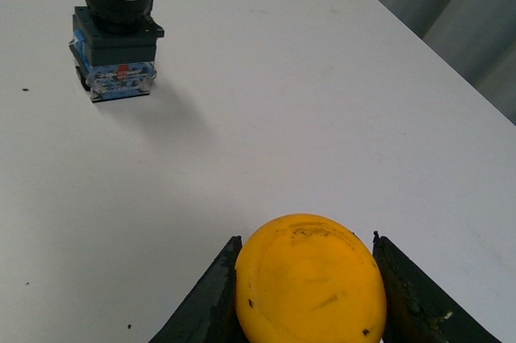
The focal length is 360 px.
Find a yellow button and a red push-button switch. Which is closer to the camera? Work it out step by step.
Yellow button: at (309, 294), depth: about 7.6 cm
Red push-button switch: at (116, 24), depth: about 16.7 cm
Comparison: 7.6 < 16.7
Answer: yellow button
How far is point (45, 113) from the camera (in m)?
0.177
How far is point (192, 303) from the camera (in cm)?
7.1
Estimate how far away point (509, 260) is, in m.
0.241
